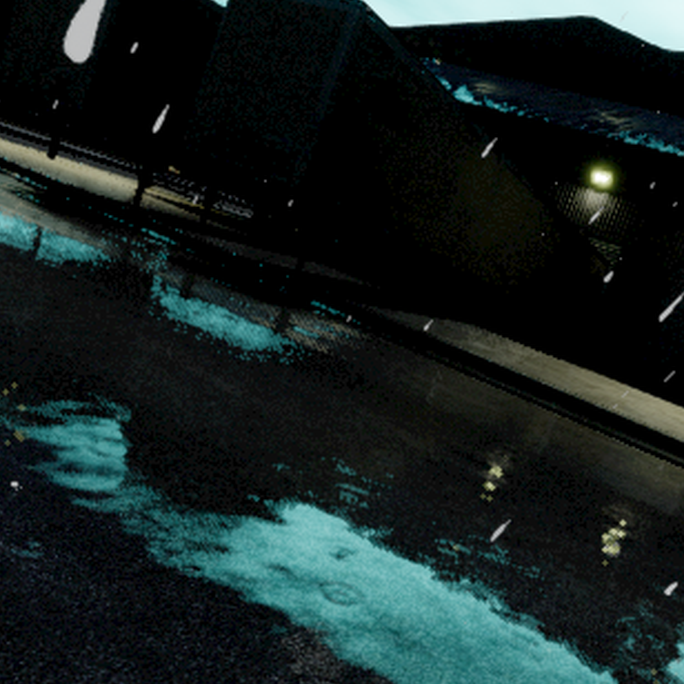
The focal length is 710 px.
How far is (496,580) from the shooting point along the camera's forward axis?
3816 mm

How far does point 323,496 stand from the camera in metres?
4.38

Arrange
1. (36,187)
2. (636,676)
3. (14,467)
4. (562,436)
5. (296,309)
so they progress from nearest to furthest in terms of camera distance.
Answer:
(636,676) < (14,467) < (562,436) < (296,309) < (36,187)

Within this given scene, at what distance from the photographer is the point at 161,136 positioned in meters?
15.5

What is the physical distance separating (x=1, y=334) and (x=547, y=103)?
1975 centimetres

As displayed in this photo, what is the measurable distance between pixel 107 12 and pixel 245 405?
1067 cm

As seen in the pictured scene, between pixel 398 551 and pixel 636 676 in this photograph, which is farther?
pixel 398 551

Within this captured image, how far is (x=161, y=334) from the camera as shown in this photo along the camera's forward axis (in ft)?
24.2

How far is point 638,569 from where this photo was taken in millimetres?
4599

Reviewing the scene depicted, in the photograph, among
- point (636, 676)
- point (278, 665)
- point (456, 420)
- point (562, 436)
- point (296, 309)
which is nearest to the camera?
point (278, 665)

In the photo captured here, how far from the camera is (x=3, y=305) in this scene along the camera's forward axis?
6.70 m

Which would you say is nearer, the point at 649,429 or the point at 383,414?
the point at 383,414

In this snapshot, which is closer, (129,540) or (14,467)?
(129,540)

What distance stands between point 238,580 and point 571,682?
5.15 feet

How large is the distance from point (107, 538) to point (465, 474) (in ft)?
10.4

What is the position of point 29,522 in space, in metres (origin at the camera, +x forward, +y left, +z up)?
(3.22, 1.28, -0.79)

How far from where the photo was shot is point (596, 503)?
19.6 feet

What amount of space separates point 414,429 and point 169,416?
2.42 m

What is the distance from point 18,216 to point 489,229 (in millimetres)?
9171

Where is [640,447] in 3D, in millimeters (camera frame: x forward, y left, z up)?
(9225, -4170, -1465)

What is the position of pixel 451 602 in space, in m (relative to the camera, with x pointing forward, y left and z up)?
(3.42, -0.56, -1.33)

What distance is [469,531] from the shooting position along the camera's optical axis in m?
4.45

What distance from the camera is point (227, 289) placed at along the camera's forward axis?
11.8 metres
